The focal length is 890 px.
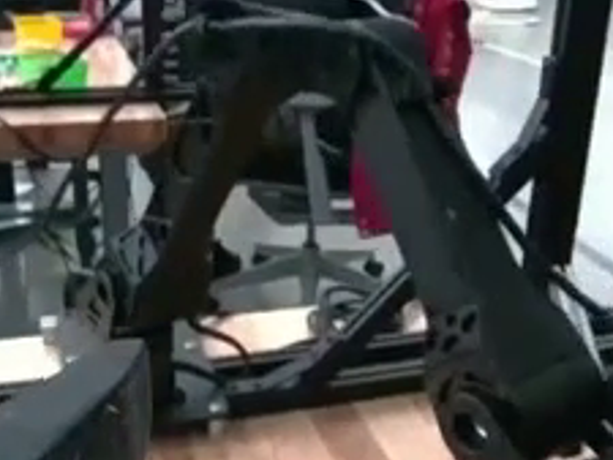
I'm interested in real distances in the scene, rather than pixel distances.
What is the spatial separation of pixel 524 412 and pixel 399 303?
36.6cm

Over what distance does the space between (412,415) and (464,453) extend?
0.353m

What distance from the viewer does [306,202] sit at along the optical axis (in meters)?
2.453

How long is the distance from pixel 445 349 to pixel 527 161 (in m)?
0.359

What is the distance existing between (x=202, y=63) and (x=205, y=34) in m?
0.022

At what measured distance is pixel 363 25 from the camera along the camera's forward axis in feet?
1.519

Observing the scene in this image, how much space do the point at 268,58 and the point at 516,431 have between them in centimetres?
23.7

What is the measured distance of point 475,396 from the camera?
1.329 ft

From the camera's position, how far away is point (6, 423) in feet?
0.267

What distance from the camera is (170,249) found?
637mm

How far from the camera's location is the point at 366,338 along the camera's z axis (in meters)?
0.767

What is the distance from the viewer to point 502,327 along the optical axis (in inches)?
16.31

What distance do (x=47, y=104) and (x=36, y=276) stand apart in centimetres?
105.2

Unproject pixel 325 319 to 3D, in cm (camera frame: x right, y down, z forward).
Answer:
(1.9, 9.1, 89.0)

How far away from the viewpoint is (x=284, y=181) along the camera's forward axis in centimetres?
246.5

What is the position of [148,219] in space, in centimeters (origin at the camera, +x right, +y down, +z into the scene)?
(-11.7, -0.8, 65.4)

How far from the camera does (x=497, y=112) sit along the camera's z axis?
14.285 feet

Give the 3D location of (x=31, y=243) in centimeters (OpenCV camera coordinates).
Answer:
(-87.0, 4.4, 279.8)
